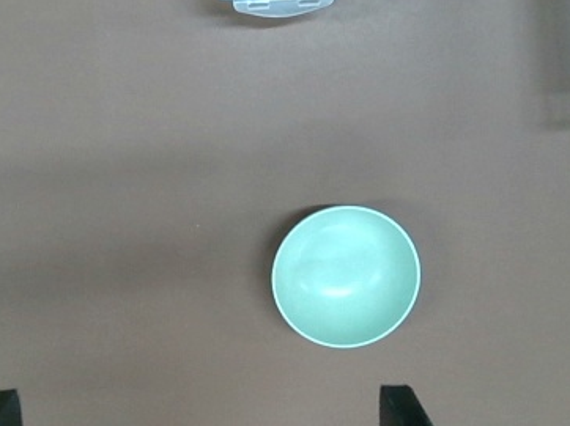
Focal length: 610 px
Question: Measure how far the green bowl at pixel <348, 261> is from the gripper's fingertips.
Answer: 450 millimetres.

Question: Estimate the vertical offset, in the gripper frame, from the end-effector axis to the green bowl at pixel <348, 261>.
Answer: 74 millimetres down.

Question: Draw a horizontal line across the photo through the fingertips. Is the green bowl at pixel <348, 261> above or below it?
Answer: Above.

